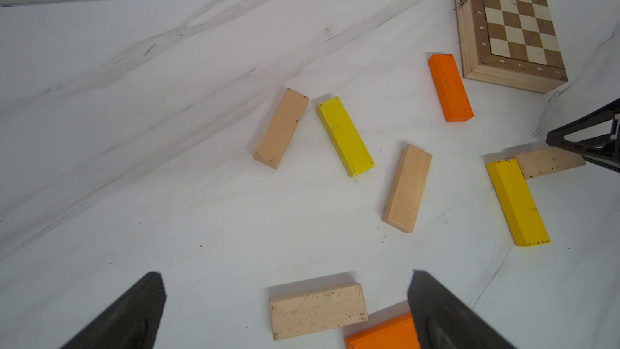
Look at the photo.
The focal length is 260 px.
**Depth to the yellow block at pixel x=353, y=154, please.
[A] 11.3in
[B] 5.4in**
A

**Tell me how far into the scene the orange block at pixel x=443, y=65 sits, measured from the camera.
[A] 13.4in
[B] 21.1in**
A

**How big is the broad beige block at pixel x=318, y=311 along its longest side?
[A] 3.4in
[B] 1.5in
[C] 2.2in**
A

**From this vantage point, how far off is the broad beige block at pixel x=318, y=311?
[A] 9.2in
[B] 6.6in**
A

